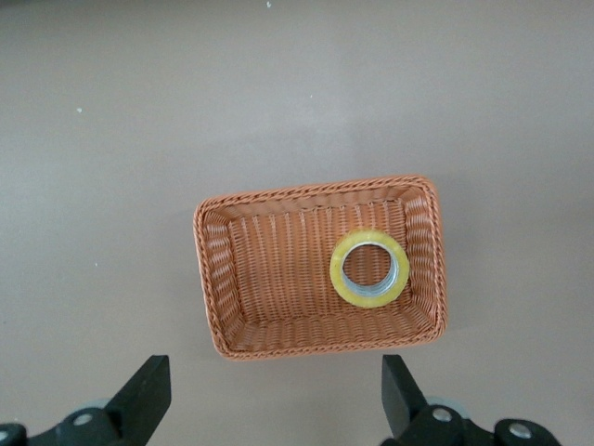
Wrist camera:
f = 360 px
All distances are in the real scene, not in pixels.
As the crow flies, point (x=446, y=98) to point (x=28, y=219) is 68.9 cm.
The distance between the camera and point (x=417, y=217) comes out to 52.7 cm.
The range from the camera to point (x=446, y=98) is 53.8 cm.
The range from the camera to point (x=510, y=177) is 54.7 cm.
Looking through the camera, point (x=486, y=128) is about 54.1 cm away.
